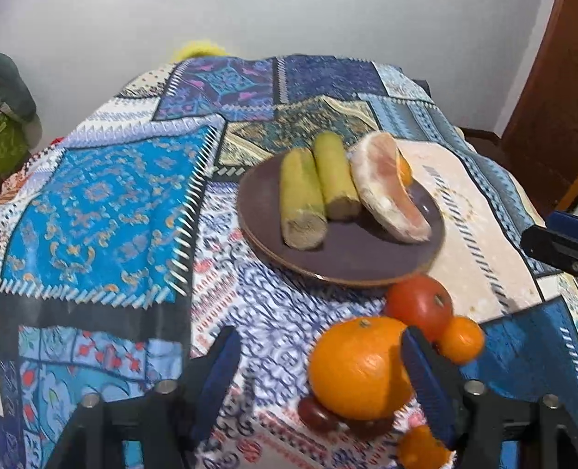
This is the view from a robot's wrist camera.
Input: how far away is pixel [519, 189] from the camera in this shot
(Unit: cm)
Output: 32.9 centimetres
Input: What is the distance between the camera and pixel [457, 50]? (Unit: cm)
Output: 120.0 centimetres
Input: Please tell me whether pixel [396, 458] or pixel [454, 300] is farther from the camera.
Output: Pixel [454, 300]
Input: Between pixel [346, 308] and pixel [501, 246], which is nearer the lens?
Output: Pixel [346, 308]
